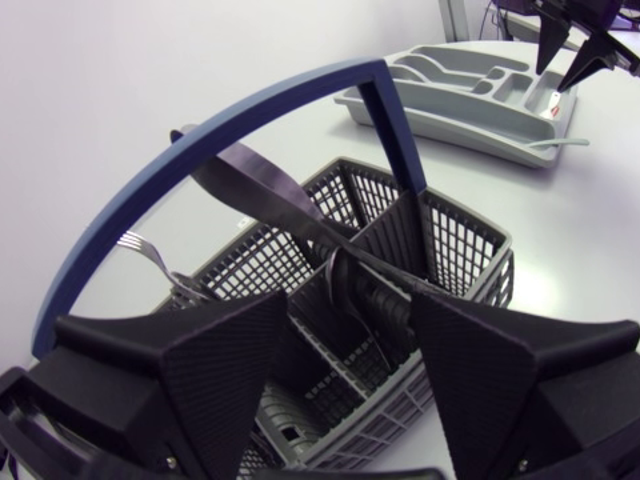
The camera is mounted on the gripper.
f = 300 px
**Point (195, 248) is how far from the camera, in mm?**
approximately 435 millimetres

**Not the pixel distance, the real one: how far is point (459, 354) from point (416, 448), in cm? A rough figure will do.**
approximately 17 centimetres

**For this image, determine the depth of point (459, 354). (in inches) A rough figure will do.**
approximately 3 inches

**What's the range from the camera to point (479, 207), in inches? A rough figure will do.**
approximately 12 inches

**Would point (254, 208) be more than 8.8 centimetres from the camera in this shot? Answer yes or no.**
yes

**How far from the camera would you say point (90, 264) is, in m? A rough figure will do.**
approximately 0.08 metres

